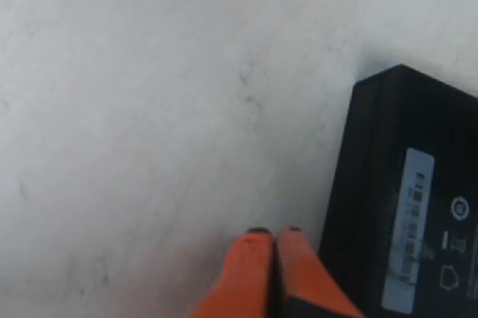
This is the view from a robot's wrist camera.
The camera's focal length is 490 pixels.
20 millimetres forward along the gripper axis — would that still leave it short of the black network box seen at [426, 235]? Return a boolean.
False
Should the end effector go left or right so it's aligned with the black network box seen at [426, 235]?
Right.
